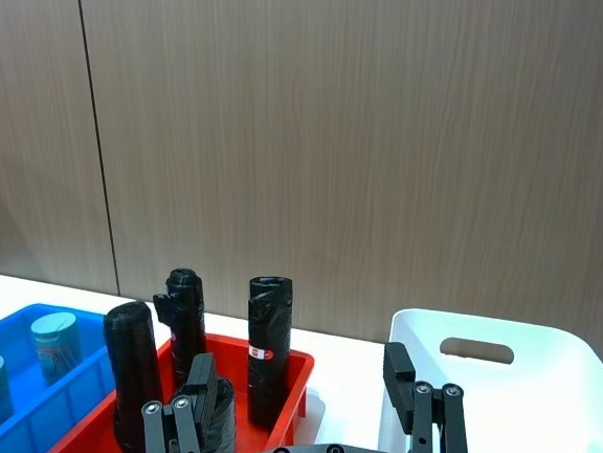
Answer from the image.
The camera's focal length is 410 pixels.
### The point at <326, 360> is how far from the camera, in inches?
Approximately 22.7in.

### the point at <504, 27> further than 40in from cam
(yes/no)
No.

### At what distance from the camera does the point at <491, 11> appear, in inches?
18.2in from the camera.

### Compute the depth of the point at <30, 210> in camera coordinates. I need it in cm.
Approximately 73.3cm.

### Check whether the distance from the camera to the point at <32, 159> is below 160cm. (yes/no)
Yes.

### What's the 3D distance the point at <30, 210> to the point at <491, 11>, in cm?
My estimate is 78.3cm.

